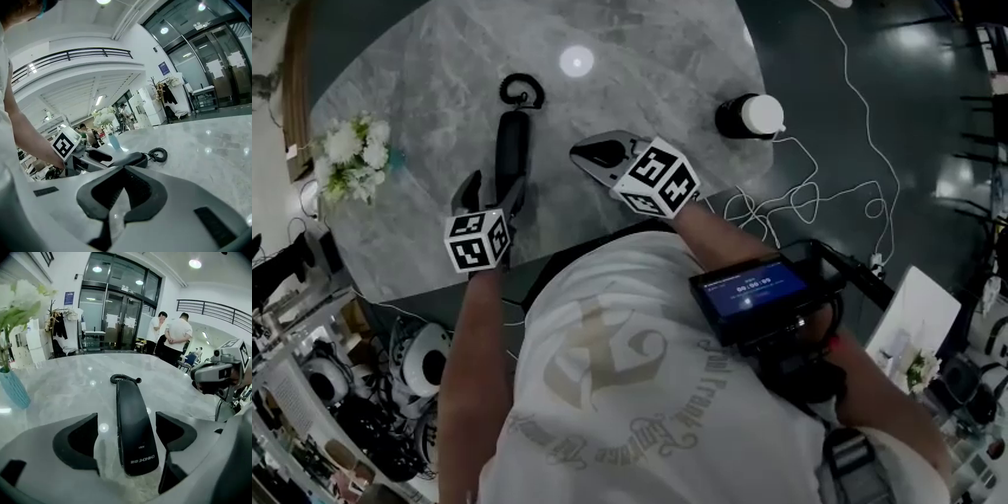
Question: Assess if the spot at <112, 153> is at a larger distance from the camera than the spot at <180, 177>. Answer in JSON.
Answer: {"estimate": true}

Question: Need depth of the spot at <57, 151> from the camera. Give it in millimeters. Answer in JSON.
Answer: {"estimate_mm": 153}

Question: What distance separates the handset at <128, 160> from the camera in millimeters? Answer in JSON.
Answer: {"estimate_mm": 218}

Question: Let me know how far beyond the spot at <64, 150> the spot at <169, 112> sits along the viewing direction. Give it in millimeters. Answer in JSON.
Answer: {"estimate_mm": 2176}

Question: Let me know whether the spot at <142, 94> is farther from the camera than 4000 mm. Answer in JSON.
Answer: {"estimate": false}

Question: What is the depth value of the spot at <150, 72> in millimeters? Answer in JSON.
Answer: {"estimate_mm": 2381}

Question: I'm wondering how far the spot at <150, 72> is from the spot at <169, 112>. Give it in millimeters. Answer in JSON.
Answer: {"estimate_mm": 1655}

